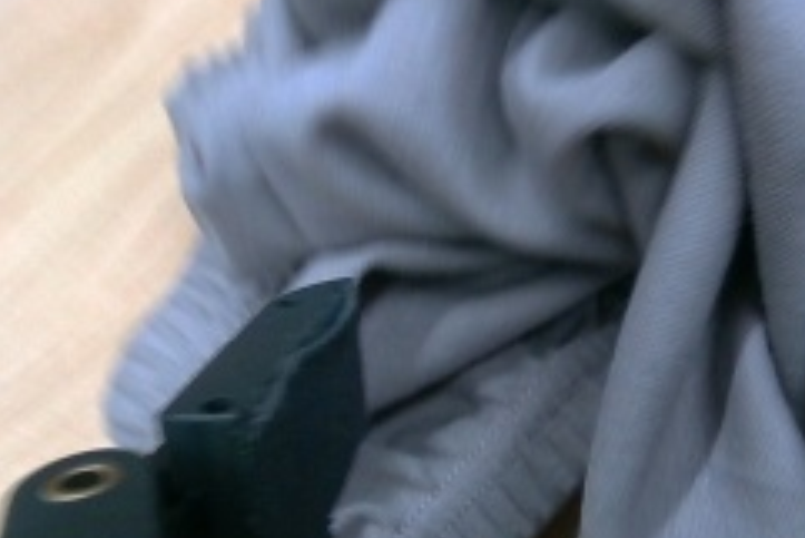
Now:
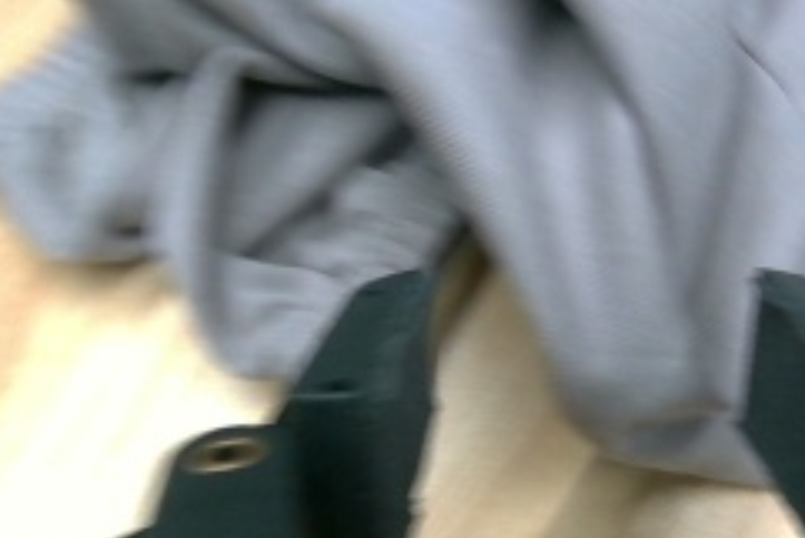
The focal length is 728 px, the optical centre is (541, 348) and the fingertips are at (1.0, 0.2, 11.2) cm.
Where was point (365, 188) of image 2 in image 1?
[509, 376]
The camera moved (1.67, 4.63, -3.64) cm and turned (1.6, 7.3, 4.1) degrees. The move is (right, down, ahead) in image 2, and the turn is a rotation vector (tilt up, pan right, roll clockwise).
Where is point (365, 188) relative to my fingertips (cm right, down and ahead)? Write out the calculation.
Match in image 1: (509, 376)
Lens distortion: small
With the camera's turn undone = (509, 376) rotated by (-1.6, -7.3, -4.1) degrees = (418, 403)
Parallax in y = 403 - 188 = 215 px
Pixels from centre = 403 - 348 = 55 px
Depth = (focal length * move down - pixels from centre * move ahead) / parallax = (728 * 4.63 - 55 * (-3.64)) / 215 = (3370.64 - (-200.2)) / 215 = 3570.84 / 215 = 16.6 cm
Right of the camera = (x - centre x) * depth / focal length = (365 - 541) * 16.6 / 728 = -4.0 cm
Down from the camera = (y - centre y) * depth / focal length = (188 - 348) * 16.6 / 728 = -3.6 cm
Offset = (right, down, depth) - fingertips = (-4.0, -3.6, 16.6) - (1.0, 0.2, 11.2) = (-5.0, -3.8, 5.4) cm
Between the fingers? no
